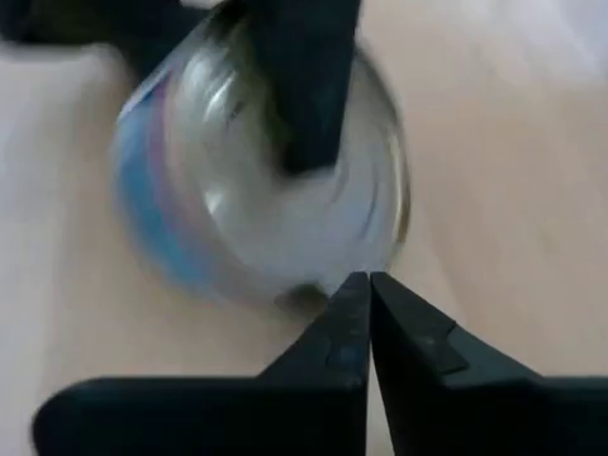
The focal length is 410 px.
farther object (the point at x=375, y=22 | the point at x=42, y=228) - The point at x=375, y=22.
farther object (the point at x=332, y=99 | the point at x=141, y=22) - The point at x=141, y=22.
farther object (the point at x=10, y=142 | the point at x=262, y=122) - The point at x=10, y=142.
the point at x=133, y=275 depth (from camera) - 15.3 centimeters.
